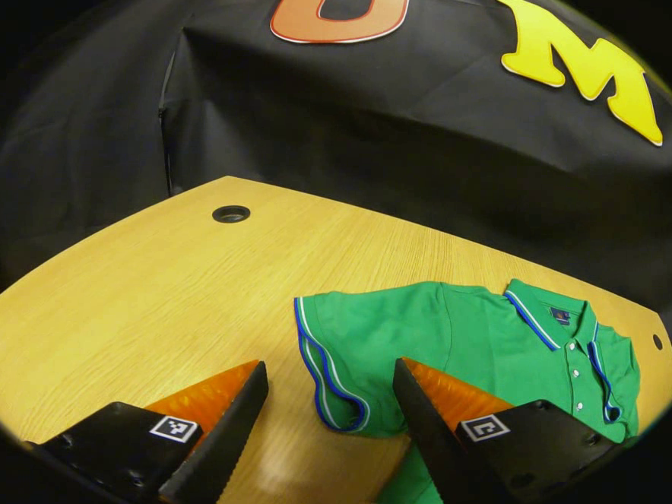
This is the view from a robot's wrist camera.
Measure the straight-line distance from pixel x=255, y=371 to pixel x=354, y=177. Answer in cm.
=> about 36 centimetres
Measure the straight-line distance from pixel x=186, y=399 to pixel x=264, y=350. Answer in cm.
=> about 8 centimetres
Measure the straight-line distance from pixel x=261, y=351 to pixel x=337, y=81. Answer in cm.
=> about 41 centimetres
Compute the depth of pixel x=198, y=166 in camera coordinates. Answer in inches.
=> about 19 inches
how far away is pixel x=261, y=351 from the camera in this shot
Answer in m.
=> about 0.15 metres
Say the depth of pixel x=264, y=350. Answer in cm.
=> about 15 centimetres
